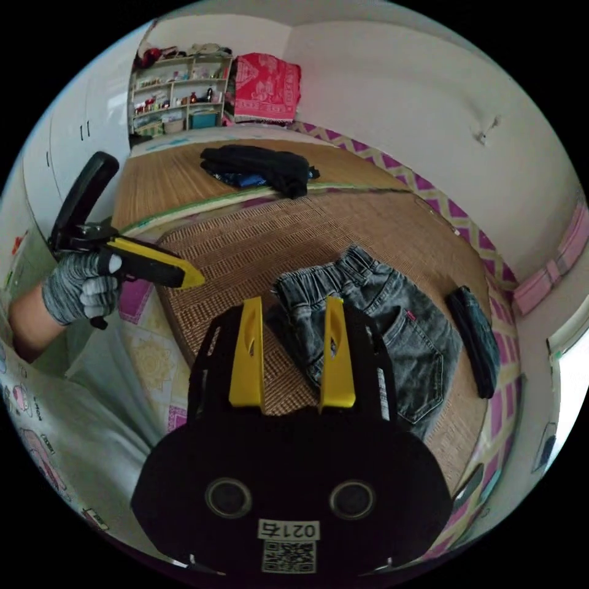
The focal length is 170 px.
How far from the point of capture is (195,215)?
0.50 meters

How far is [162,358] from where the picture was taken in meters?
0.28

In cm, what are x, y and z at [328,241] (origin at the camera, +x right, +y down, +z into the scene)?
(10.6, -19.4, 55.9)

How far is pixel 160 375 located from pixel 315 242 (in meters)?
0.55

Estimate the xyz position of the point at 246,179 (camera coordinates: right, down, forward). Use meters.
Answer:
(-0.201, -0.477, 0.583)

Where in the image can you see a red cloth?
(266,86)

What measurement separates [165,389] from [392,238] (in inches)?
37.41

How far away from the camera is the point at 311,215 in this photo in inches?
24.55

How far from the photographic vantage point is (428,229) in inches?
39.07

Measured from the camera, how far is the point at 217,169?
0.58 metres

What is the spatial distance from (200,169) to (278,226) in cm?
63.3

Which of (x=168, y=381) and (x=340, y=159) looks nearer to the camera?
(x=168, y=381)

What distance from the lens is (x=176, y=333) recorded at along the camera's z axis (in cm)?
31.2

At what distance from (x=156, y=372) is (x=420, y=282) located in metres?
0.87

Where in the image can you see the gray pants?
[392,319]

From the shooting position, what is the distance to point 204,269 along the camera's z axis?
398 mm

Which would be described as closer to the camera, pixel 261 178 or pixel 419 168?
pixel 261 178

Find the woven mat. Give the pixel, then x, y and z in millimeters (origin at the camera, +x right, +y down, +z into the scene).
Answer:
(257, 245), at (-112, -154, 481)

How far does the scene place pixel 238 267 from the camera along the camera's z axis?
429mm

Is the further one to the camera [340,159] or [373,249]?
[340,159]
